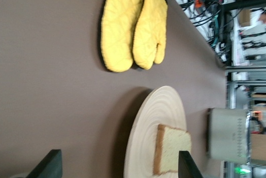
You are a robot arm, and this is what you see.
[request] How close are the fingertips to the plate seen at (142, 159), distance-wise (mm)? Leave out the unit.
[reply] 264
